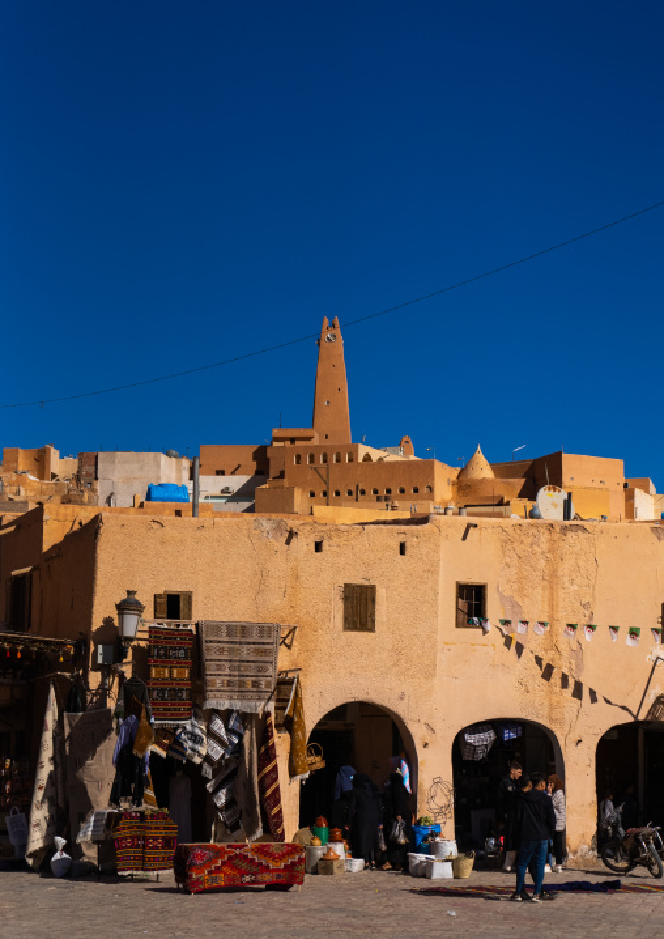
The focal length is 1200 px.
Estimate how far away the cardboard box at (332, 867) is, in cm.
1486.7
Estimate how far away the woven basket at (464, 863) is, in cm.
1461.7
